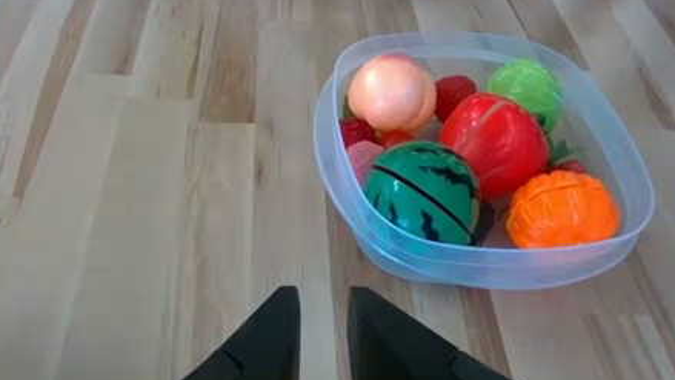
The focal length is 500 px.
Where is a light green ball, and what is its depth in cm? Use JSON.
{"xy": [523, 80], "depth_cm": 29.3}
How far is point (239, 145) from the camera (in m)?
0.32
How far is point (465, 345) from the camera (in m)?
0.25
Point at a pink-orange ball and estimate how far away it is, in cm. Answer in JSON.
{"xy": [394, 90], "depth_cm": 28.7}
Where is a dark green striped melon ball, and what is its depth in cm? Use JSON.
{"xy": [422, 183], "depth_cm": 24.0}
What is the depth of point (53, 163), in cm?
30.4
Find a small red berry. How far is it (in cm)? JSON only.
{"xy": [455, 88], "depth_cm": 31.5}
